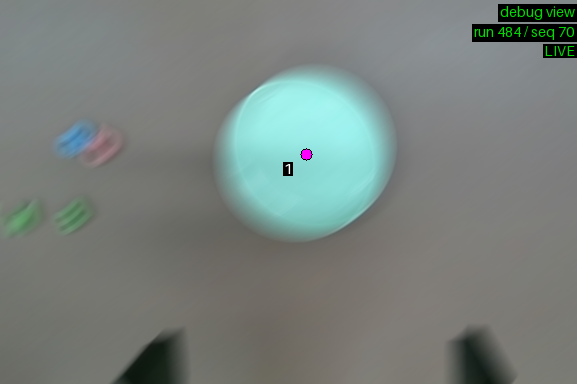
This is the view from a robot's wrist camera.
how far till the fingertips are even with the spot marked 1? 17.1 in forward.
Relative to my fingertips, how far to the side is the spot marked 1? About 1.5 in to the left.
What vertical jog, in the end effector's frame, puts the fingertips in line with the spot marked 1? It's 1.2 in up.
